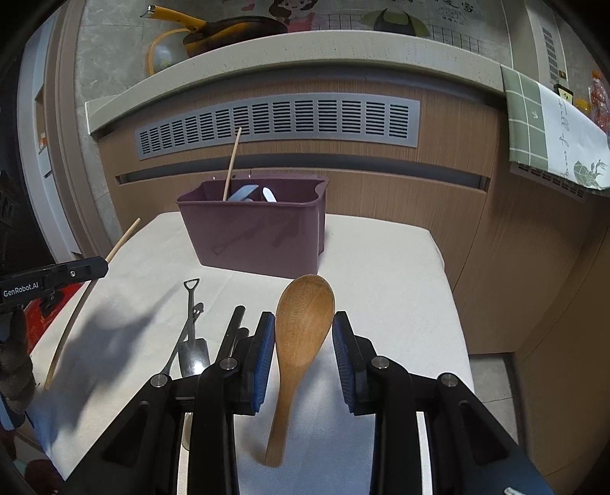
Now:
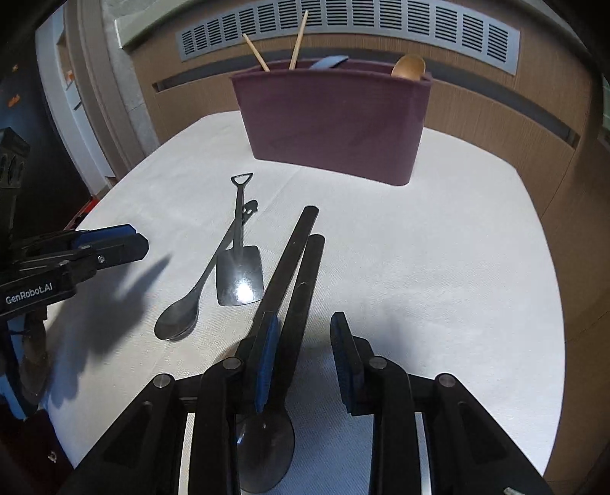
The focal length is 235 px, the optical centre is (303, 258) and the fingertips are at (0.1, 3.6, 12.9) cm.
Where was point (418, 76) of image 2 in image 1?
[310, 195]
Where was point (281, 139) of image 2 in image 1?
[220, 246]
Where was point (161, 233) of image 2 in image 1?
[133, 326]
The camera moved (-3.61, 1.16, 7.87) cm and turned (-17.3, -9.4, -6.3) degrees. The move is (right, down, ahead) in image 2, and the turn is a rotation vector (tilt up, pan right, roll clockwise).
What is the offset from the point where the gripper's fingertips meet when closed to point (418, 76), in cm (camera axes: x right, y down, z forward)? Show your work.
Match in image 1: (310, 195)
Lens distortion: too large to triangulate
Estimated depth: about 15.1 cm
Right of the camera: about 10.8 cm
Down from the camera: about -17.1 cm
From the fingertips = (right, down, depth) - fingertips = (10.8, -17.1, 15.1) - (0.1, 3.6, 12.9) = (10.7, -20.7, 2.2) cm
Between the fingers? no
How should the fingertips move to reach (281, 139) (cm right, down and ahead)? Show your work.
Match in image 1: (220, 246)
Lens distortion: too large to triangulate
Estimated depth: about 21.5 cm
Right of the camera: about -2.2 cm
Down from the camera: about -12.0 cm
From the fingertips = (right, down, depth) - fingertips = (-2.2, -12.0, 21.5) - (0.1, 3.6, 12.9) = (-2.3, -15.6, 8.6) cm
Between the fingers? no
